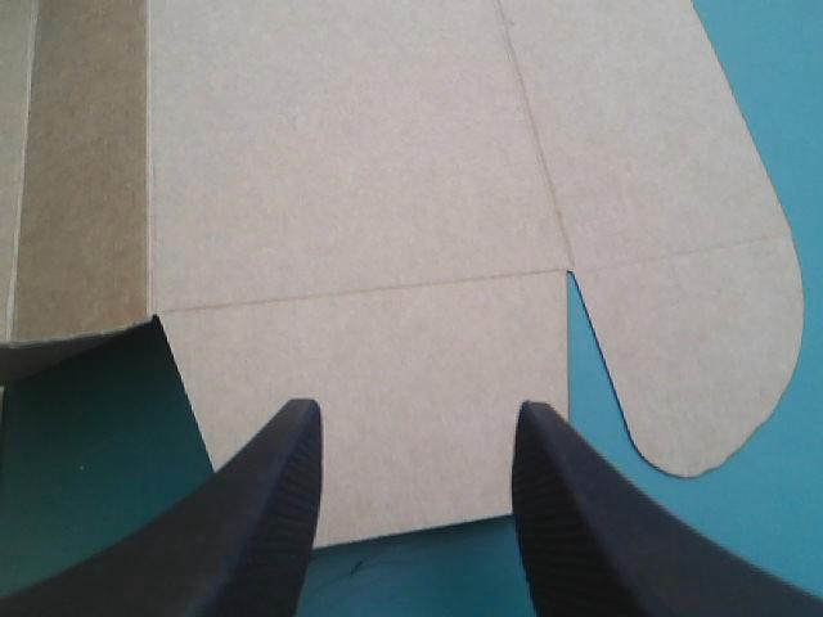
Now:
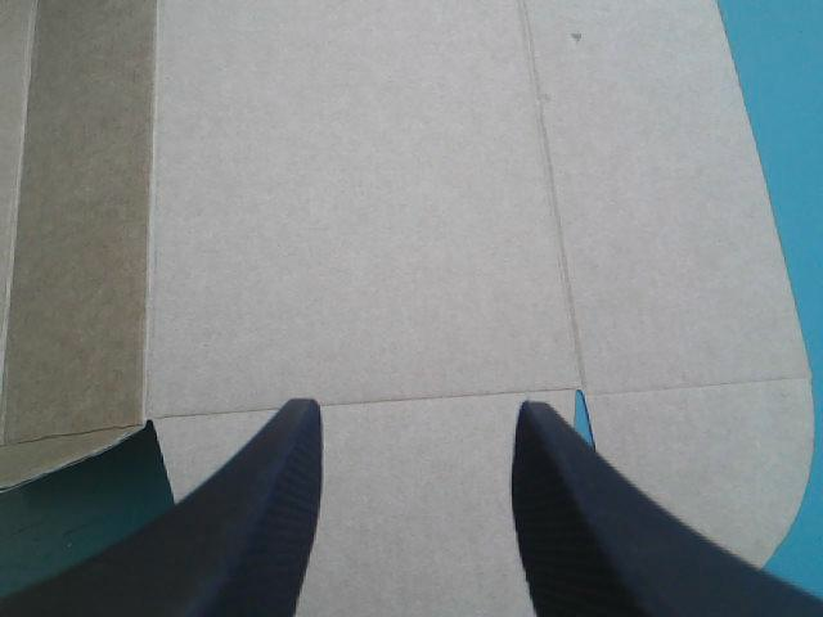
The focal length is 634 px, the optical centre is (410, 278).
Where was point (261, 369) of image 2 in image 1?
[260, 264]
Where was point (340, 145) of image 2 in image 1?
[322, 76]
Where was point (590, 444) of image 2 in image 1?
[584, 314]
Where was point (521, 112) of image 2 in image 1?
[490, 33]
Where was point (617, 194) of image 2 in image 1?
[587, 95]
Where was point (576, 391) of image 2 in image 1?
[566, 272]
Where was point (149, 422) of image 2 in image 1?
[155, 316]
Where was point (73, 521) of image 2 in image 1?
[82, 434]
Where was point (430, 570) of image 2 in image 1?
[437, 431]
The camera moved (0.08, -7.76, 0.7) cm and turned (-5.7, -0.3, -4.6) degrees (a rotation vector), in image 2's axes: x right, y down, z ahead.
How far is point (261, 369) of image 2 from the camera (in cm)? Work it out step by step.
Match in image 1: (260, 264)
Lens distortion: small
Without the rotation = (260, 264) rotated by (5.7, 0.3, 4.6) degrees = (266, 189)
Shift in y = 189 − 369 = -180 px
Pixels from centre = 189 − 278 = -89 px
Depth = (focal length × move down − pixels from centre × move ahead) / shift = (634 × (-7.76) − (-89) × 0.7) / (-180) = (-4919.84 − (-62.3)) / (-180) = -4857.54 / (-180) = 27.0 cm
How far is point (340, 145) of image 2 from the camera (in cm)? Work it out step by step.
Match in image 1: (322, 76)
Lens distortion: small
Without the rotation = (322, 76) rotated by (5.7, 0.3, 4.6) degrees = (342, -2)
Shift in y = -2 − 145 = -147 px
Pixels from centre = -2 − 278 = -280 px
Depth = (focal length × move down − pixels from centre × move ahead) / shift = (634 × (-7.76) − (-280) × 0.7) / (-147) = (-4919.84 − (-196)) / (-147) = -4723.84 / (-147) = 32.1 cm
